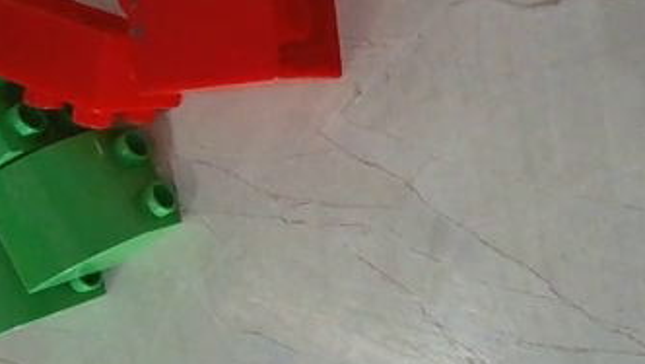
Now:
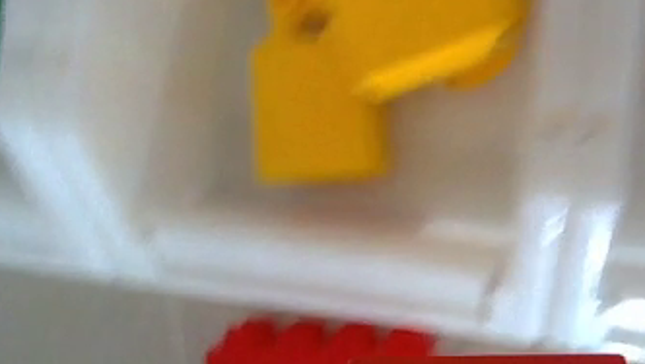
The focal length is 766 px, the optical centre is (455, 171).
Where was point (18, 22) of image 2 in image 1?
out of view
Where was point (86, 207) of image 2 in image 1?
out of view
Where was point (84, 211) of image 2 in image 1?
out of view
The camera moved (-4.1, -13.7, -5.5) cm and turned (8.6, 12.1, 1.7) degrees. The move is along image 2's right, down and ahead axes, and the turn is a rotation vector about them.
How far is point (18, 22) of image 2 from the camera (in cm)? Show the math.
Match in image 1: out of view, so can't triangulate
Estimated depth ≈ 17.1 cm
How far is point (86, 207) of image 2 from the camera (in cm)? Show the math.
Match in image 1: out of view, so can't triangulate
Estimated depth ≈ 18.9 cm
